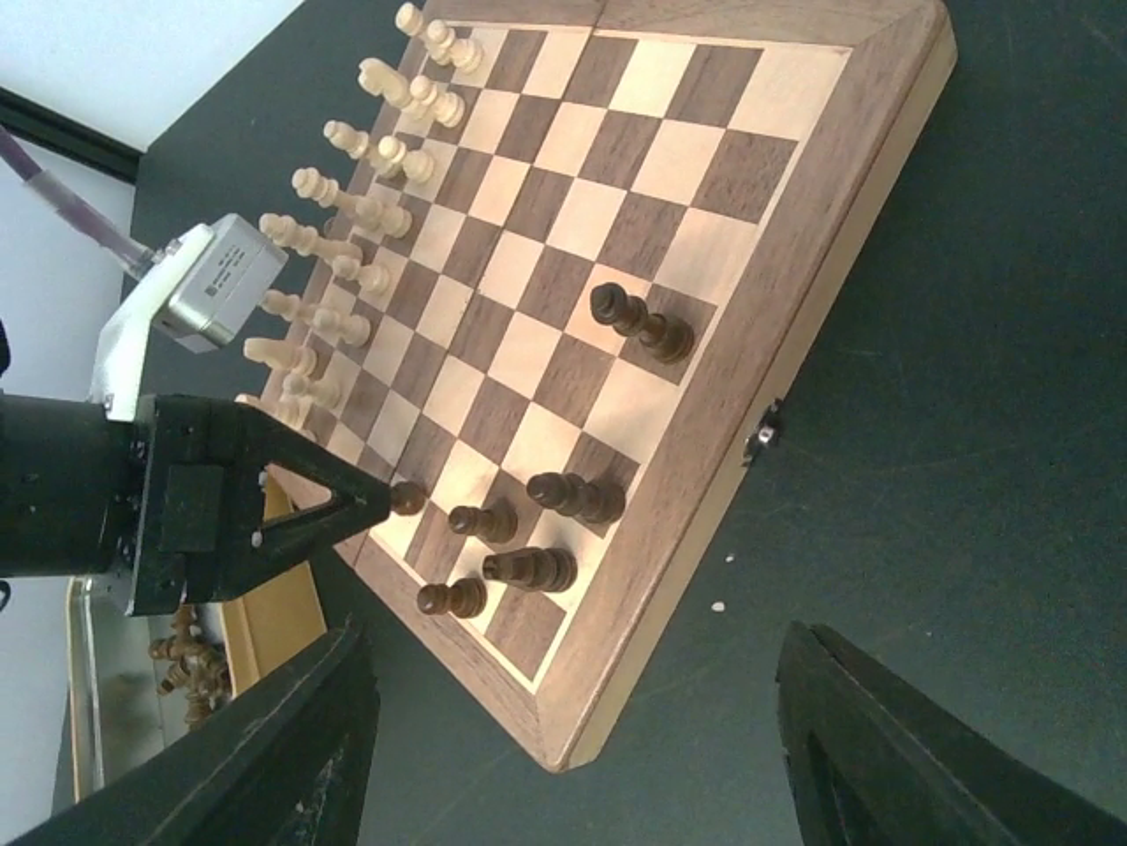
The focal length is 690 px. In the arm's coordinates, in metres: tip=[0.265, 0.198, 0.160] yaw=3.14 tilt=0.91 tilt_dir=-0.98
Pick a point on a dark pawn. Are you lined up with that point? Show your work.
Dark pawn: pixel (666, 335)
Going straight down, the gripper lands at: (863, 632)
Gap right in the image ≈ -0.043 m
Gap up in the image ≈ 0.097 m
Image right, in the arm's axes = (cos(yaw), sin(yaw)) = (cos(3.14), sin(3.14)) = (-1.000, 0.002)
Image up, in the arm's axes = (-sin(yaw), cos(yaw)) = (-0.002, -1.000)
Move = gap right * image right + gap up * image up = -0.043 * (-1.000, 0.002) + 0.097 * (-0.002, -1.000) = (0.043, -0.097) m
Target = tip + move = (0.265, 0.198) + (0.043, -0.097) = (0.308, 0.101) m
Distance to move = sqrt(0.043^2 + (-0.097)^2) = 0.106 m
Lined up (within 0.02 m)? 0.106 >= 0.02, so no
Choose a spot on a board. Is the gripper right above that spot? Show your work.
Board: pixel (701, 157)
Going straight down, the gripper lands at: (863, 632)
Gap right in the image ≈ -0.031 m
Gap up in the image ≈ 0.169 m
Image right, in the arm's axes = (cos(yaw), sin(yaw)) = (cos(3.14), sin(3.14)) = (-1.000, 0.002)
Image up, in the arm's axes = (-sin(yaw), cos(yaw)) = (-0.002, -1.000)
Move = gap right * image right + gap up * image up = -0.031 * (-1.000, 0.002) + 0.169 * (-0.002, -1.000) = (0.031, -0.169) m
Target = tip + move = (0.265, 0.198) + (0.031, -0.169) = (0.296, 0.029) m
Distance to move = sqrt(0.031^2 + (-0.169)^2) = 0.172 m
Lined up (within 0.02 m)? 0.172 >= 0.02, so no
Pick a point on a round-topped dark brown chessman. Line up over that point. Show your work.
Round-topped dark brown chessman: pixel (550, 571)
Going straight down, the gripper lands at: (863, 632)
Gap right in the image ≈ -0.094 m
Gap up in the image ≈ 0.021 m
Image right, in the arm's axes = (cos(yaw), sin(yaw)) = (cos(3.14), sin(3.14)) = (-1.000, 0.002)
Image up, in the arm's axes = (-sin(yaw), cos(yaw)) = (-0.002, -1.000)
Move = gap right * image right + gap up * image up = -0.094 * (-1.000, 0.002) + 0.021 * (-0.002, -1.000) = (0.094, -0.021) m
Target = tip + move = (0.265, 0.198) + (0.094, -0.021) = (0.359, 0.177) m
Distance to move = sqrt(0.094^2 + (-0.021)^2) = 0.096 m
Lined up to begin with (within 0.02 m)? 0.096 >= 0.02, so no
